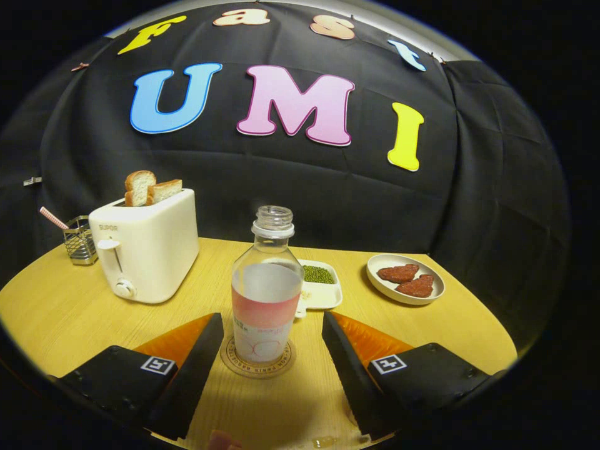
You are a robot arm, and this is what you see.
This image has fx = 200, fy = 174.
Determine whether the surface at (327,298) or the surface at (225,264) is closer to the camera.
Pretty sure it's the surface at (327,298).
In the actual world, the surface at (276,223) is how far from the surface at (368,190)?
About 0.606 metres.
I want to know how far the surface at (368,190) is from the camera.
It's 0.666 metres away.
